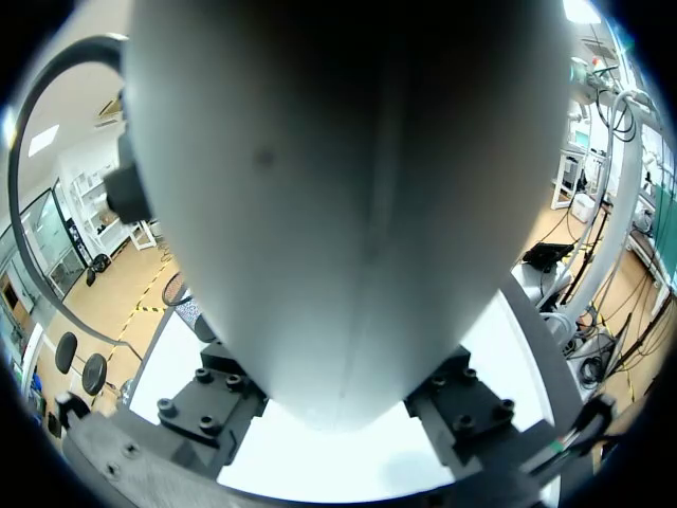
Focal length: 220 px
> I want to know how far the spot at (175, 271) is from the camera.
1.892 m.
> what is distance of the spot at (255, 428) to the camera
0.176 m.
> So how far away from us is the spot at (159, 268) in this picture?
2.028 m.
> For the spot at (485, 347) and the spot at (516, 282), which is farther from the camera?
The spot at (516, 282).
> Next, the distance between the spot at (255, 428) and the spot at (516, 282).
0.429 m.
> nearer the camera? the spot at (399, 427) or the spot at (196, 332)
The spot at (399, 427).
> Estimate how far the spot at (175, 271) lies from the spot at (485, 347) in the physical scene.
2.531 m.
